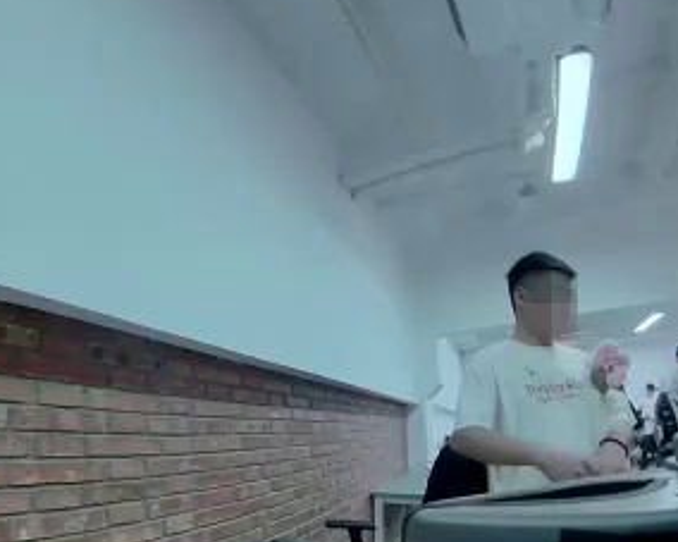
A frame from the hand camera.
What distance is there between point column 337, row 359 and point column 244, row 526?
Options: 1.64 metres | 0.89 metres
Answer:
0.89 metres
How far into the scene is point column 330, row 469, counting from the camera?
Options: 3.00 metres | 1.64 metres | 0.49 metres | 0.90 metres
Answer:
1.64 metres
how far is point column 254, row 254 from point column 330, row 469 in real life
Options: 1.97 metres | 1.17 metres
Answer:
1.17 metres
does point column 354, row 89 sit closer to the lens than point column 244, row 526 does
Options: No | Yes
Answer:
No
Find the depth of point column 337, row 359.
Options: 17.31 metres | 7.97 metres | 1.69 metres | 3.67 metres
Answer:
1.69 metres
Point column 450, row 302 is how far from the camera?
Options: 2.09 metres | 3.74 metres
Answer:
3.74 metres
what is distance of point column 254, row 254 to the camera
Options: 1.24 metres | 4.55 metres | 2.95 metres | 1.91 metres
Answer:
1.24 metres
